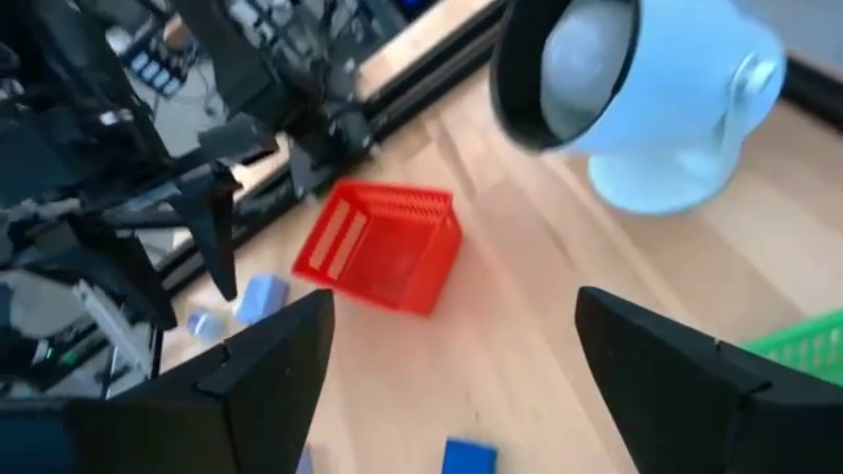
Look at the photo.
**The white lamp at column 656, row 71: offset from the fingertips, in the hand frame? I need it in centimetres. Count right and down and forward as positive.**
[10.2, -5.7, 12.0]

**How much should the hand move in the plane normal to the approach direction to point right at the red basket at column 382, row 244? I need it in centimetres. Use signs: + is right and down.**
[-5.1, 11.6]

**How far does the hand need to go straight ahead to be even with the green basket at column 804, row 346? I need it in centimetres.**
8.3

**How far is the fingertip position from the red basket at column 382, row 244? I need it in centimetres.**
35.4

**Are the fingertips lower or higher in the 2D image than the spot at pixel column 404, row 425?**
higher

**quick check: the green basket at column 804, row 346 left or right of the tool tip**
right

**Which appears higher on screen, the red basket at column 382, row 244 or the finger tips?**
the red basket at column 382, row 244

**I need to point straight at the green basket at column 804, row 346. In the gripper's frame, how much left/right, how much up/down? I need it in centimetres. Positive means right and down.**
[18.2, 7.2]

